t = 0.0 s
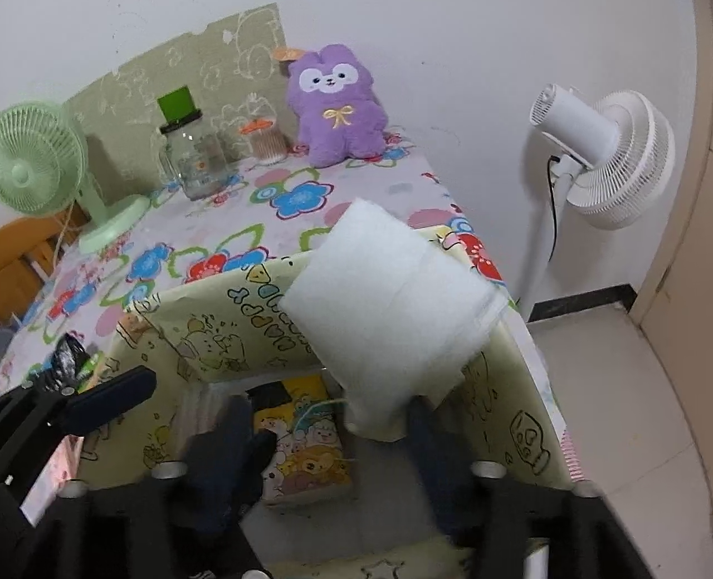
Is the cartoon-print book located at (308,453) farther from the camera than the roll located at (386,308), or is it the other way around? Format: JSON {"estimate": "cartoon-print book"}
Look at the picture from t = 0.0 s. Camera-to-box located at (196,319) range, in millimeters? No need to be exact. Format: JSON {"estimate_mm": 186}
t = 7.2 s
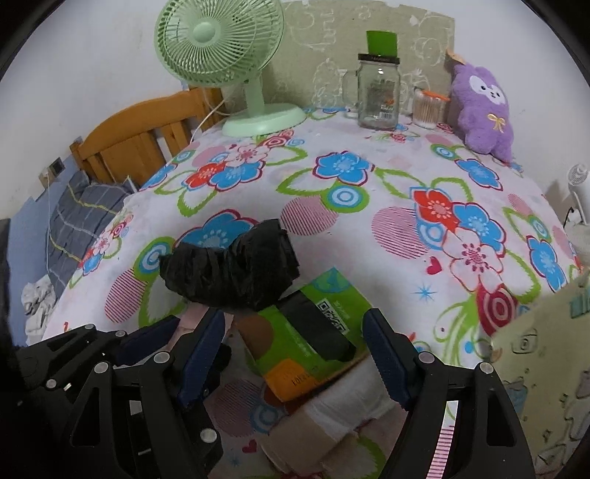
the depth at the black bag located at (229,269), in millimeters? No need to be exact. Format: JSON {"estimate_mm": 142}
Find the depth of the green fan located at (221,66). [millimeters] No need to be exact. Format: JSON {"estimate_mm": 242}
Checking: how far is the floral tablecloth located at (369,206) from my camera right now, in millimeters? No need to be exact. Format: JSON {"estimate_mm": 209}
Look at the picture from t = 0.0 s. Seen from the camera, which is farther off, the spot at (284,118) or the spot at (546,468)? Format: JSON {"estimate": "spot at (284,118)"}
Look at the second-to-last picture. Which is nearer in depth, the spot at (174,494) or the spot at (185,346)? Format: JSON {"estimate": "spot at (174,494)"}
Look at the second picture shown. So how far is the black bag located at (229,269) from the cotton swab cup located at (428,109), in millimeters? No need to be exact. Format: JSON {"estimate_mm": 456}
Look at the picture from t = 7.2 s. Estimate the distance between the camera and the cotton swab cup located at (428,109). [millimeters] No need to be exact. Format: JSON {"estimate_mm": 319}
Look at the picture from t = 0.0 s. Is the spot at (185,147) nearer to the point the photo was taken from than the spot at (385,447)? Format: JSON {"estimate": false}
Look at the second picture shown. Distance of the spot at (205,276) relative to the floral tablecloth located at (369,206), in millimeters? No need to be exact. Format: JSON {"estimate_mm": 159}
